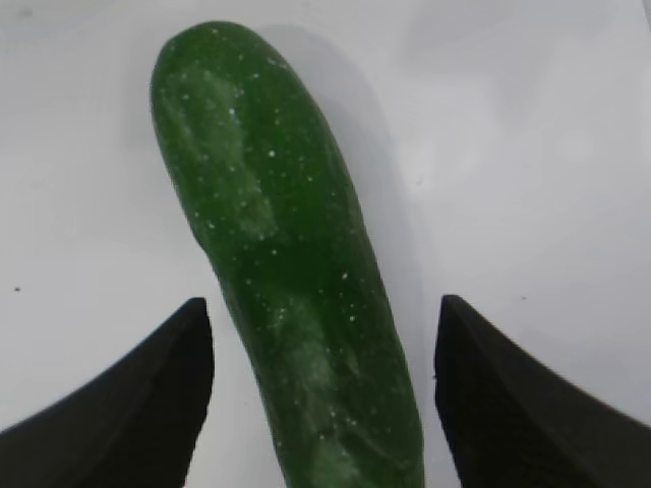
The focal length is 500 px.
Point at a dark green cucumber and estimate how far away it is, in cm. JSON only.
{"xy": [254, 162], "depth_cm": 12.0}
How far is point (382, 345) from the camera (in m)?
0.13
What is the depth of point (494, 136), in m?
0.18
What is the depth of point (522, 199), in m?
0.19
